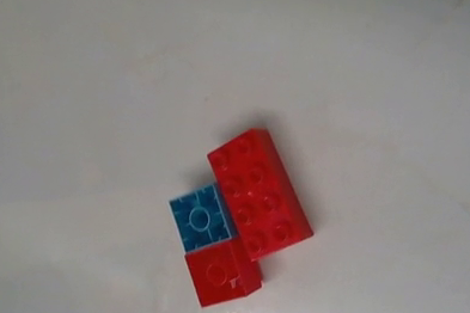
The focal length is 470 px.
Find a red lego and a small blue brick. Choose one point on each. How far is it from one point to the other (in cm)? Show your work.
Red lego: pixel (264, 208), depth: about 24.3 cm
Small blue brick: pixel (201, 214), depth: about 26.0 cm
Offset across the image: about 3.4 cm
Depth offset = 26.0 - 24.3 = 1.7 cm
Straight-line distance = sqrt(offset across the image^2 + depth offset^2) = sqrt(3.4^2 + 1.7^2) = 3.8 cm
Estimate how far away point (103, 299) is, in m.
0.333
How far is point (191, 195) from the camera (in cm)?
26.1
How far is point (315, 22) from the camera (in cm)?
23.9
